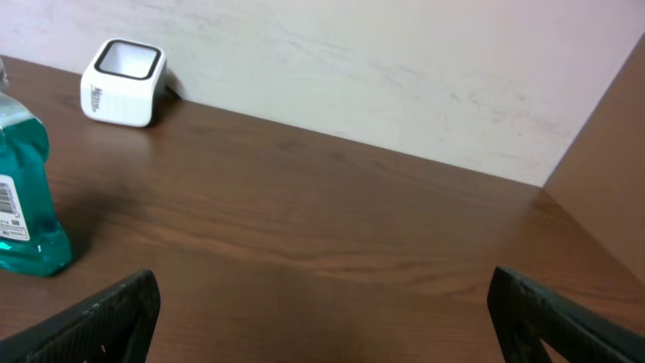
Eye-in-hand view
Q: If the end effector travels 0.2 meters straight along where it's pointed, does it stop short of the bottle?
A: no
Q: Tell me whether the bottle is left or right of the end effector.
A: left
